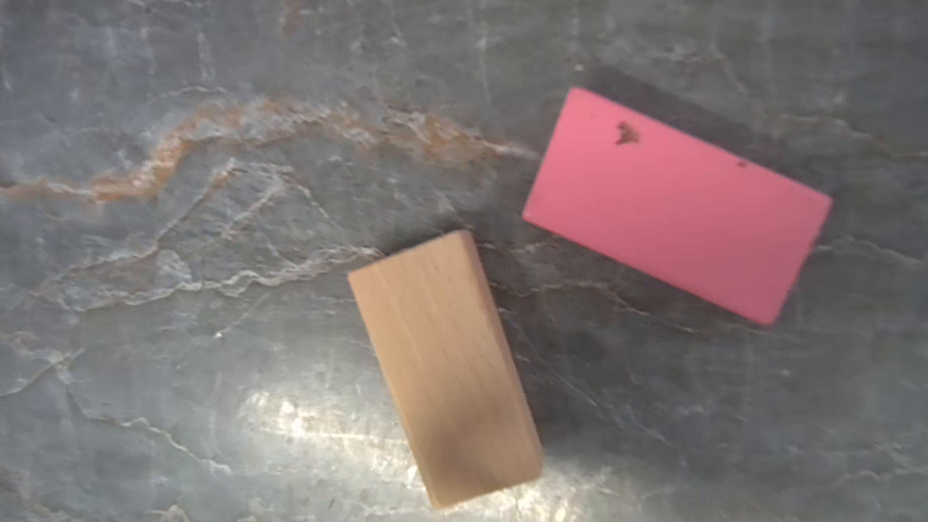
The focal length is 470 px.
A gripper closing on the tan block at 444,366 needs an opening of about 0.031 m.
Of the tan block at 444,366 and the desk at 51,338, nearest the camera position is the tan block.
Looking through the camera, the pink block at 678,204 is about 0.101 m away.
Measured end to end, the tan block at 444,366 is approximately 0.059 m.
